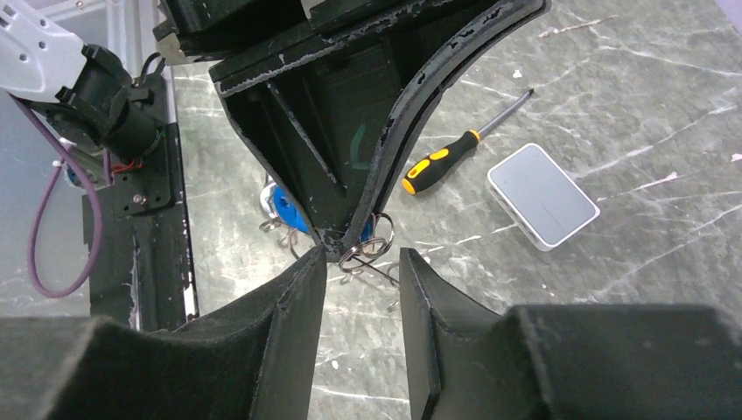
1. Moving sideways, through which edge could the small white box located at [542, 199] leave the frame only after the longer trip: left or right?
Left
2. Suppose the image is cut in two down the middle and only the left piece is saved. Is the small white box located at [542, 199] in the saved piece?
No
